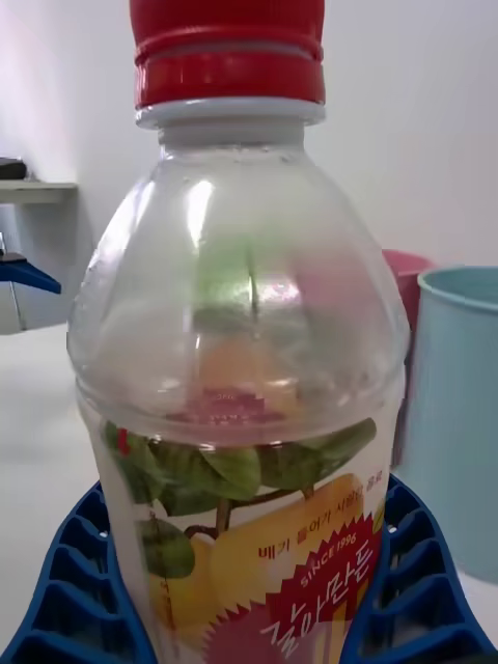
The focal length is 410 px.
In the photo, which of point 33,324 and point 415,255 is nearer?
point 415,255

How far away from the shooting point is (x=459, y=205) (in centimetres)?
46.4

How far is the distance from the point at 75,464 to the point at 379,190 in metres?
0.509

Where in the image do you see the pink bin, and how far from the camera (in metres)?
(409, 273), 0.359 metres

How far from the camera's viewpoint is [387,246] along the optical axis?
1.801 feet

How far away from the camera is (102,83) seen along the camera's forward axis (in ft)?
3.629

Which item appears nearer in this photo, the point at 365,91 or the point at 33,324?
the point at 365,91

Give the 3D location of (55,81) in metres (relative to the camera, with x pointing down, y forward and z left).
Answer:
(-0.852, 1.351, 0.635)

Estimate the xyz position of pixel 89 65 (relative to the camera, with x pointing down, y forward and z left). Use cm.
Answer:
(-76.0, 113.5, 43.7)

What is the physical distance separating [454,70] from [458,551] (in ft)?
1.575

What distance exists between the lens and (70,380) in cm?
66.3

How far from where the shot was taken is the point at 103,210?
1297mm

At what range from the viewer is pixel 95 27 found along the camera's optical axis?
3.471 ft

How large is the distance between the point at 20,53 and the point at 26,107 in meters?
0.182

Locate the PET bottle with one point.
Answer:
[243,415]

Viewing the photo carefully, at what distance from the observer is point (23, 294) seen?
8.022ft

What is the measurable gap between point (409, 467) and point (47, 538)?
0.330 meters

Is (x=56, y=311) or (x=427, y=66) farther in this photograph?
(x=56, y=311)

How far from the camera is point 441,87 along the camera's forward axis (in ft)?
1.482
